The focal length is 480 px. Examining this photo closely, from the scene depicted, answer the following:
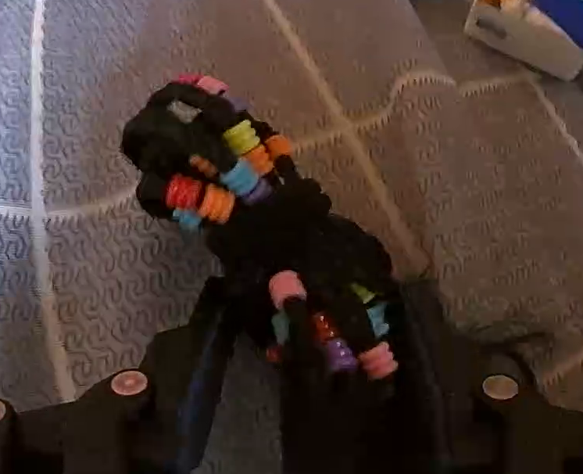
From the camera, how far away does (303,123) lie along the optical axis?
155mm

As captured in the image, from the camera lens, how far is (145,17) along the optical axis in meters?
0.17

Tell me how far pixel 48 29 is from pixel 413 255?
159mm

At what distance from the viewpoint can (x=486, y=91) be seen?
16.8 centimetres

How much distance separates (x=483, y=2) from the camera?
16.1cm

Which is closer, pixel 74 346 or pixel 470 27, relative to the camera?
pixel 74 346

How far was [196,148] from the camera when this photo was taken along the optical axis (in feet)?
0.32

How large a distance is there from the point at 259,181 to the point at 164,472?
0.207 ft

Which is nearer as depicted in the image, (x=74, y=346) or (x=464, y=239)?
(x=74, y=346)

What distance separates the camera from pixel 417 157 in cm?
15.1

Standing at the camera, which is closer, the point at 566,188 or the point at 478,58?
the point at 566,188

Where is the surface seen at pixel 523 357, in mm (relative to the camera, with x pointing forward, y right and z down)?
(126, 66, 37)

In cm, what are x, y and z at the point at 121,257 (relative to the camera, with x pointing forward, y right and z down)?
(13.0, -4.8, 0.7)

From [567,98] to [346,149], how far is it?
0.10 meters

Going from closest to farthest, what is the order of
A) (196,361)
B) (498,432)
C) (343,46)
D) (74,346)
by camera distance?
(498,432), (196,361), (74,346), (343,46)

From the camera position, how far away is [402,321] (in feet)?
0.33

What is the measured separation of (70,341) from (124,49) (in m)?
0.10

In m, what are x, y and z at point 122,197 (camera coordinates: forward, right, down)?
(0.137, -0.050, -0.011)

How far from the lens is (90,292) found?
0.408ft

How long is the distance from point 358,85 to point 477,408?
122 millimetres

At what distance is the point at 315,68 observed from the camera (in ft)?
0.54

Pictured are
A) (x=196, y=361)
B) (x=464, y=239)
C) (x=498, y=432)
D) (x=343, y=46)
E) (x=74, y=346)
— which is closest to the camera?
(x=498, y=432)

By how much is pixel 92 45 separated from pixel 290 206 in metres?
0.11
